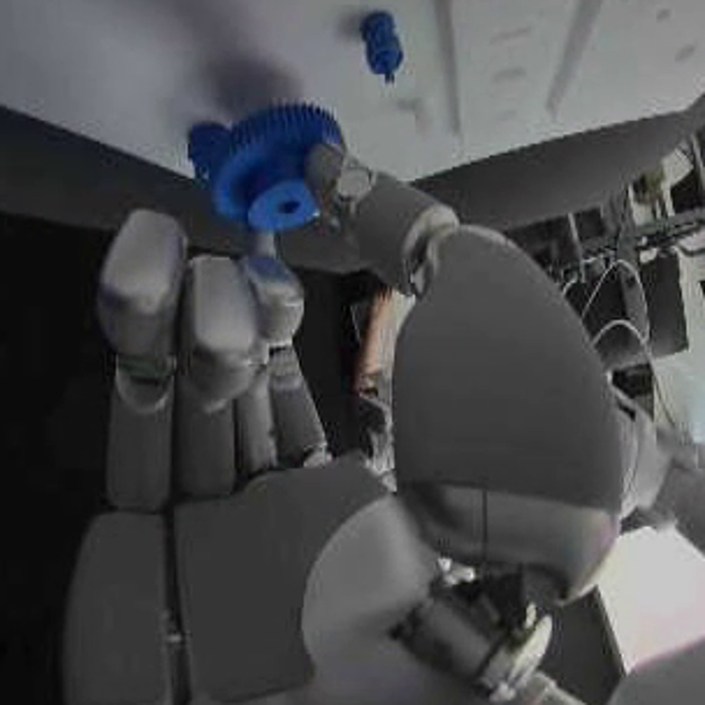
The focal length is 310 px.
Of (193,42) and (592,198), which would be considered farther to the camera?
(592,198)

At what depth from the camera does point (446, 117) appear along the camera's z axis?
160 millimetres

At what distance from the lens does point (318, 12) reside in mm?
81

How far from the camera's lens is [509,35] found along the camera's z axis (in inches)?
3.59

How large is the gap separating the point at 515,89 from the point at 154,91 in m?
0.180

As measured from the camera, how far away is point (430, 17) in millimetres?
89

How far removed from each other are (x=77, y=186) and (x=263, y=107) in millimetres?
137

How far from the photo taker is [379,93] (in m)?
0.132

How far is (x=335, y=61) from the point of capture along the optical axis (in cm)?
10.6

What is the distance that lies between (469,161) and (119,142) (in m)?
0.249

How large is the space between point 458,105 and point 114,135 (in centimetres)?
18.0

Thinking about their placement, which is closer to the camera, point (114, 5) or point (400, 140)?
point (114, 5)

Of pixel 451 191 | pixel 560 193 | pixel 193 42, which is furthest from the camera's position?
pixel 560 193

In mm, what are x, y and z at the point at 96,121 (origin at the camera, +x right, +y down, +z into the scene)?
(-116, -78, 93)

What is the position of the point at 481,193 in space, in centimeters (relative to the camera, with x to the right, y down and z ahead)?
(15.3, -14.3, 32.7)

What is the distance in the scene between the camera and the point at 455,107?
146 millimetres

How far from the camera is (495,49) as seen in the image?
0.099m

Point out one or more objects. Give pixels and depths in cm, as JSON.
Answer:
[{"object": "little blue peg", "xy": [379, 42], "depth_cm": 8.7}]
